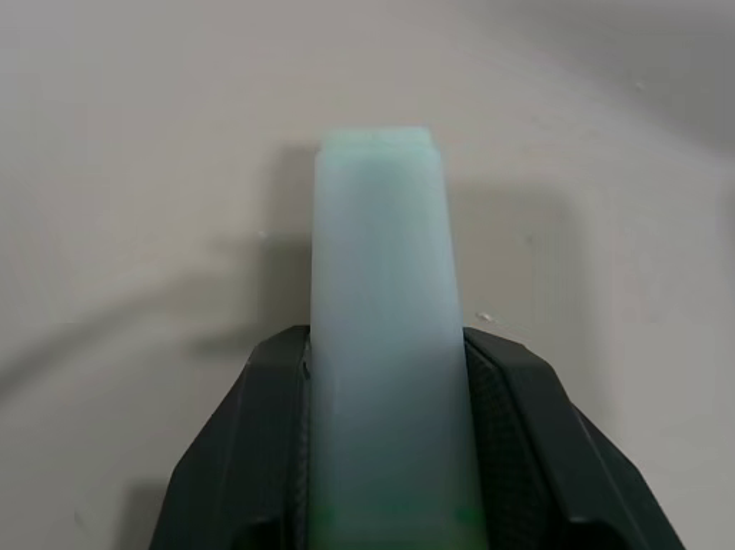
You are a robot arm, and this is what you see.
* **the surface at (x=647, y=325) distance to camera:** 0.11 m.
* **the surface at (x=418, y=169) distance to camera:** 0.11 m.
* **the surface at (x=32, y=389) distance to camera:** 0.10 m.
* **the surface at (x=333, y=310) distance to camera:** 0.09 m.
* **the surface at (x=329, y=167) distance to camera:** 0.11 m.
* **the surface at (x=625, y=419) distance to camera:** 0.10 m.
